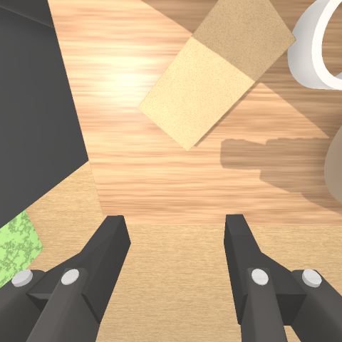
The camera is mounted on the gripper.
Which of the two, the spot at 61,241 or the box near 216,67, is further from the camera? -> The spot at 61,241.
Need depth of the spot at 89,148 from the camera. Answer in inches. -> Roughly 11.1 inches.
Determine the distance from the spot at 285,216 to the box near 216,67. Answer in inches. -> Roughly 10.7 inches.
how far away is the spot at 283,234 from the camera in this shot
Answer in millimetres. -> Roughly 1426 millimetres.
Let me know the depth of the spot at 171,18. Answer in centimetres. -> Roughly 20.1 centimetres.
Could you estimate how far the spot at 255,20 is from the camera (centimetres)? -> Roughly 16.7 centimetres.
